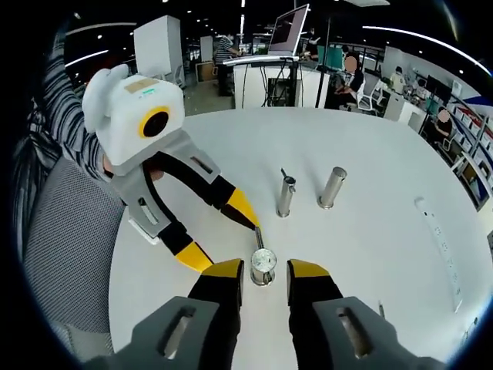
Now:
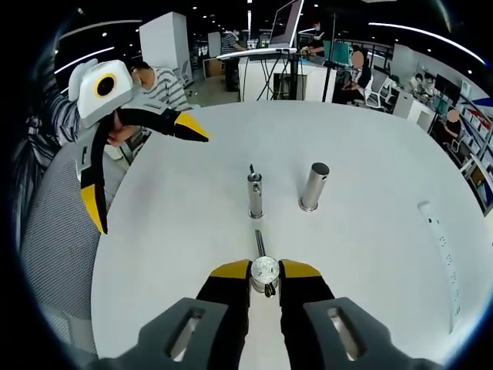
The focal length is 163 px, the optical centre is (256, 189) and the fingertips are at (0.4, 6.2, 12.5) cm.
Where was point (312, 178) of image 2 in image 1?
[332, 179]
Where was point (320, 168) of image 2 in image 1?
[339, 171]
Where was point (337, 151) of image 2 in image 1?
[341, 153]
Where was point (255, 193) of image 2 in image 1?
[287, 194]
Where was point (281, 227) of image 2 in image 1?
[304, 223]
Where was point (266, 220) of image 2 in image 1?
[290, 218]
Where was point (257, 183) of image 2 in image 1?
[292, 185]
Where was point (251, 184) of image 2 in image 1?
[287, 186]
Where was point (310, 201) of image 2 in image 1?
[328, 200]
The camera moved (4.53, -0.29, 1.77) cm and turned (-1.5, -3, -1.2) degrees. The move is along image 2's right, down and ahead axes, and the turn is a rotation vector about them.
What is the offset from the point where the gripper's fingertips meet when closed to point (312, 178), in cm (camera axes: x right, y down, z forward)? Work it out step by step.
Same point in image 1: (332, 179)
Lens distortion: too large to triangulate
Depth by eye ≈ 16.4 cm
Right of the camera ≈ 5.8 cm
Down from the camera ≈ -1.1 cm
Offset = (right, down, depth) − fingertips = (5.8, -1.1, 16.4) − (0.4, 6.2, 12.5) = (5.4, -7.3, 3.9) cm
Between the fingers? no
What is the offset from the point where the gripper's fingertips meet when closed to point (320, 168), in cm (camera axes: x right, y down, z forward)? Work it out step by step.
Same point in image 1: (339, 171)
Lens distortion: too large to triangulate
Depth by eye ≈ 15.9 cm
Right of the camera ≈ 6.5 cm
Down from the camera ≈ -2.1 cm
Offset = (right, down, depth) − fingertips = (6.5, -2.1, 15.9) − (0.4, 6.2, 12.5) = (6.1, -8.3, 3.4) cm
Between the fingers? no
